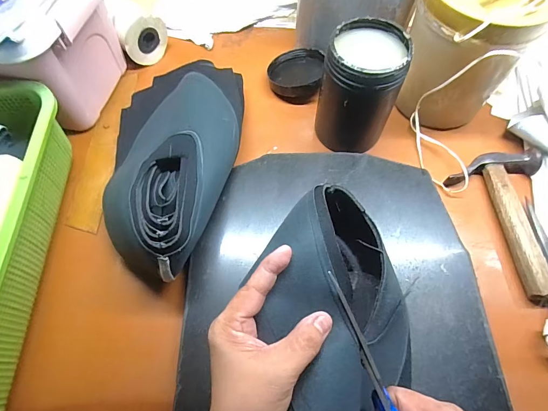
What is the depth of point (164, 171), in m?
0.363
